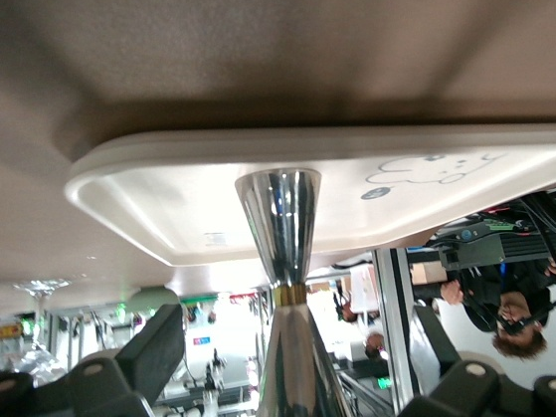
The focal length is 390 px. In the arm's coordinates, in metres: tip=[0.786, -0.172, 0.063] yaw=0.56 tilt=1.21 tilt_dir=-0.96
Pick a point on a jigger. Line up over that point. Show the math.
Jigger: pixel (299, 381)
Where the gripper would land: (293, 295)
Error right in the picture: about 0.000 m
Error up in the picture: about 0.015 m, after correcting for the viewing angle (in raw pixels, the point is below the landing spot)
Picture right, in the arm's axes = (cos(yaw), sin(yaw)) = (cos(0.56), sin(0.56)) = (0.847, 0.531)
Picture up, in the arm's axes = (-sin(yaw), cos(yaw)) = (-0.531, 0.847)
Move = error right * picture right + error up * picture up = 0.000 * (0.847, 0.531) + 0.015 * (-0.531, 0.847) = (-0.008, 0.013) m
Target = tip + move = (0.786, -0.172) + (-0.008, 0.013) = (0.778, -0.159) m
Distance to move = sqrt((-0.008)^2 + 0.013^2) = 0.015 m
Lined up before moving (within 0.02 m)? 0.015 < 0.02, so yes
